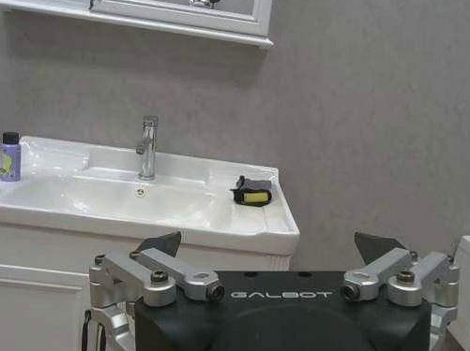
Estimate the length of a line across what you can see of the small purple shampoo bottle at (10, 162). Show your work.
True size ≈ 12.7 cm
Edge pixels: (10, 132), (10, 181)
Size in pixels = 181 - 132 = 49 px
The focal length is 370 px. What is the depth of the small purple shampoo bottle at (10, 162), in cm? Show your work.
Distance from the camera = focal length × true size / size in pixels = 370 × 12.7 / 49 = 95.9 cm
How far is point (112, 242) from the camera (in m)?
0.732
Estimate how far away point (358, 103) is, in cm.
117.2
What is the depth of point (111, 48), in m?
1.099
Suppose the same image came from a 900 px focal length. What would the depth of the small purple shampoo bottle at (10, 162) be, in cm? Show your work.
Distance from the camera = focal length × true size / size in pixels = 900 × 12.7 / 49 = 233.3 cm
